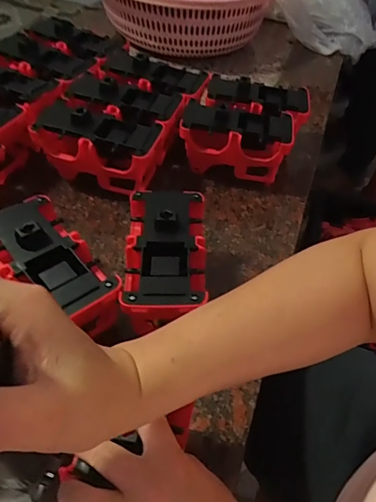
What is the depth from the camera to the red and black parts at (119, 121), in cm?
61.3
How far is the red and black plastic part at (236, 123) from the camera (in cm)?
63.0
